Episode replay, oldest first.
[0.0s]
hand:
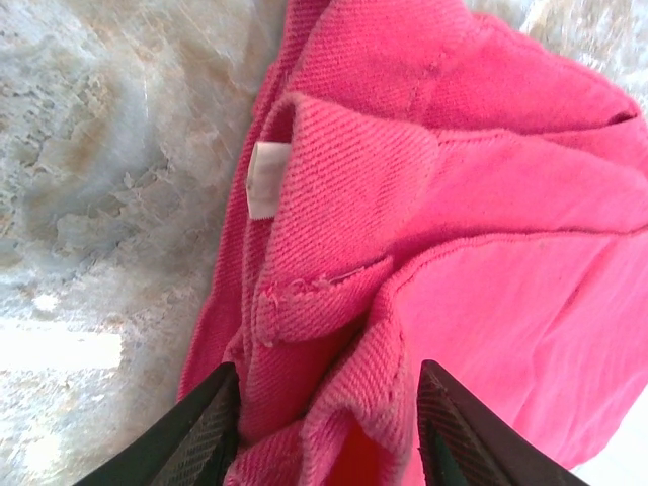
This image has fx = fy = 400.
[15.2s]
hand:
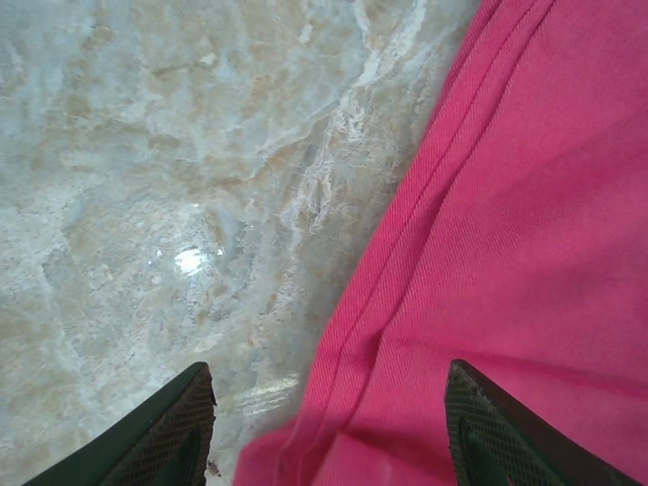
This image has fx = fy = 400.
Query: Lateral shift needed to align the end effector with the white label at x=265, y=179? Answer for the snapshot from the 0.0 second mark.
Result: left 14 mm
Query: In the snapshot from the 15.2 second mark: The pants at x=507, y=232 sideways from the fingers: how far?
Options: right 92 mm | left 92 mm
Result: right 92 mm
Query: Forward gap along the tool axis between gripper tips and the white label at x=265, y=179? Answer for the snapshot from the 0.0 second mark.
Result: 12 mm
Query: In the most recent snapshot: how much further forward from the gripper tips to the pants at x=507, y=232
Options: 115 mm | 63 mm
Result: 115 mm
